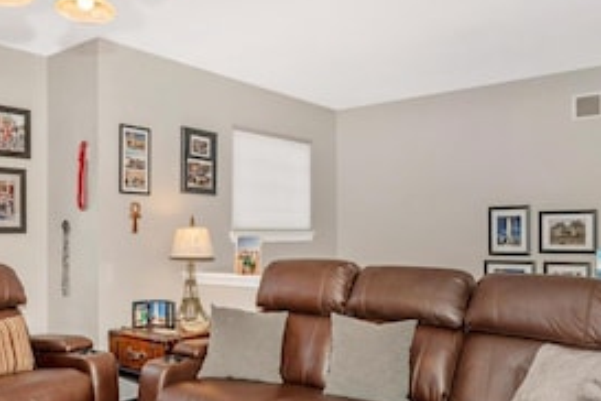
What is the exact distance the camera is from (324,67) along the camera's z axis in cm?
489

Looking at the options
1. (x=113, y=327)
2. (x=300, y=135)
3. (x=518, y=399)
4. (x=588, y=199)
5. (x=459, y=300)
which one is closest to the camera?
(x=518, y=399)

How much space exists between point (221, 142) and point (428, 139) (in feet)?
6.70

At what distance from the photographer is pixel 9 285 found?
3.50m

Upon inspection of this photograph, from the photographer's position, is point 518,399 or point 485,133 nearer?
point 518,399

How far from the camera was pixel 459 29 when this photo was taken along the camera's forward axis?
4.13 meters

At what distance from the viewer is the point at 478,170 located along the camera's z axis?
5.51m

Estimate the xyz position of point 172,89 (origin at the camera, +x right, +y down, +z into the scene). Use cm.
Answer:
(-98, -82, 457)

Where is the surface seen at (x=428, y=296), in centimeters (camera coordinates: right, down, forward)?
(62, 48, 294)

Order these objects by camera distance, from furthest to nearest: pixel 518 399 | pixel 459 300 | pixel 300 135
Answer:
pixel 300 135
pixel 459 300
pixel 518 399

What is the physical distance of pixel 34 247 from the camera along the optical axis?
4.25 m

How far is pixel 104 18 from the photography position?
2224mm

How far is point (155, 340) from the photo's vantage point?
144 inches

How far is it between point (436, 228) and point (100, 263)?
317 centimetres

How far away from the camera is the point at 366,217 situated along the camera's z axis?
6191 millimetres

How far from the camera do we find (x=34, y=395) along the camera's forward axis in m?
2.91

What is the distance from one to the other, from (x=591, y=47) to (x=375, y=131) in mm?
2150

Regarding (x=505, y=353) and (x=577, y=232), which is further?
(x=577, y=232)

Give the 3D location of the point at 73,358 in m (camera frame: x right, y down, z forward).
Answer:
(-1.30, 0.91, 3.26)

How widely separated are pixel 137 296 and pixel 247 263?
105 cm

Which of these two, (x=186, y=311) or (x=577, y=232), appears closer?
(x=186, y=311)

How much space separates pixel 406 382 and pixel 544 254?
2878mm

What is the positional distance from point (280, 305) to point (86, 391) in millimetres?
1182
